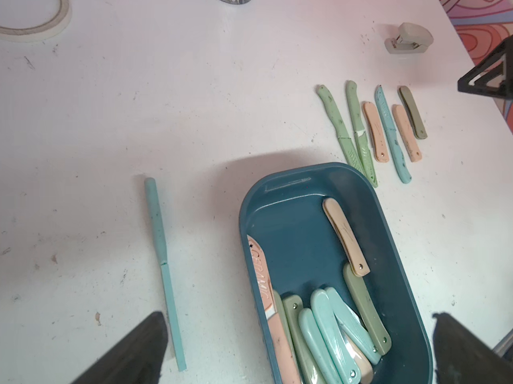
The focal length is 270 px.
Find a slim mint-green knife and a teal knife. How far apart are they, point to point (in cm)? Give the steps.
Slim mint-green knife: at (346, 144), depth ≈ 39.5 cm
Teal knife: at (386, 119), depth ≈ 44.4 cm
Offset in the image plane ≈ 8.8 cm
Depth offset = 44.4 - 39.5 = 4.9 cm
Straight-line distance = √(offset in the image plane² + depth offset²) = √(8.8² + 4.9²) = 10.1 cm
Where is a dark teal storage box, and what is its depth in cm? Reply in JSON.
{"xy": [283, 217], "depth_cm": 32.2}
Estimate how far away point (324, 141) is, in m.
0.387
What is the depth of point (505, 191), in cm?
50.8
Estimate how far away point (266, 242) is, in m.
0.305
